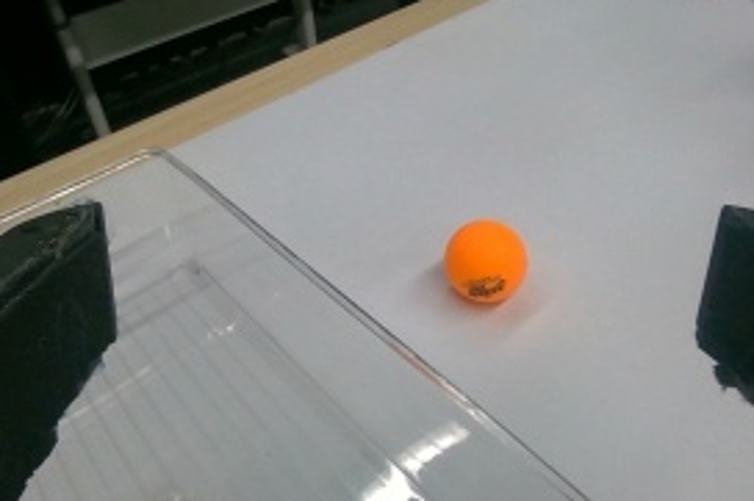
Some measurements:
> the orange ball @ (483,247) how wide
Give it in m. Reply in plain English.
Probably around 0.037 meters.
